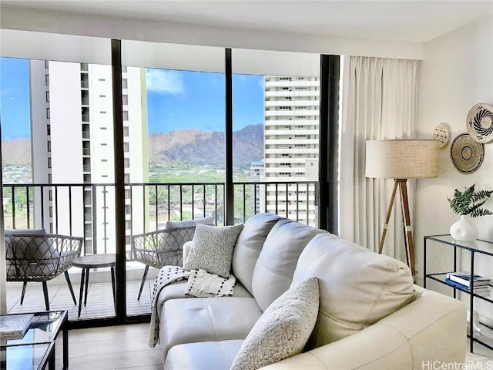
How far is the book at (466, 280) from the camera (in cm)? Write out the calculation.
Edge pixels: (446, 277), (490, 284)
Actual size: about 32.0 cm
Apparent size = sqrt((490 - 446)^2 + (284 - 277)^2) = 45 px
Focal length: about 390 px
Distance from the camera = focal length * actual size / apparent size = 390 * 32.0 / 45 = 277.3 cm
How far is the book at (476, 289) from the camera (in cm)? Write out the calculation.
Edge pixels: (447, 284), (490, 290)
Actual size: about 30.9 cm
Apparent size = sqrt((490 - 447)^2 + (290 - 284)^2) = 43 px
Distance from the camera = focal length * actual size / apparent size = 390 * 30.9 / 43 = 280.3 cm
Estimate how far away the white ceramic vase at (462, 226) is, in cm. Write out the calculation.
Edge pixels: (449, 229), (477, 229)
Actual size: about 21.2 cm
Apparent size = 477 - 449 = 28 px
Distance from the camera = focal length * actual size / apparent size = 390 * 21.2 / 28 = 295.3 cm
